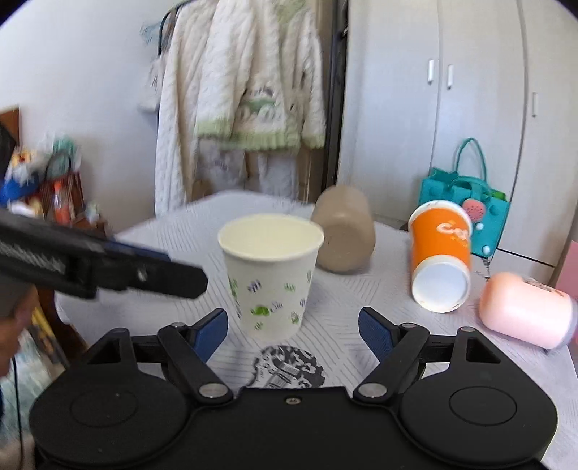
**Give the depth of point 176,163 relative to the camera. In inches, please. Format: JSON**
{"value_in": 33.2}

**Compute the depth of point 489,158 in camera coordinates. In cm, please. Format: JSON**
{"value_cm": 71.7}

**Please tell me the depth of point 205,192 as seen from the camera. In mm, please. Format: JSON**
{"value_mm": 1489}

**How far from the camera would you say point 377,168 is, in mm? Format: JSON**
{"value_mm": 926}

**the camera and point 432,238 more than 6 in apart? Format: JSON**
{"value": true}

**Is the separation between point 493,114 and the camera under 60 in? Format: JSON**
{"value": true}

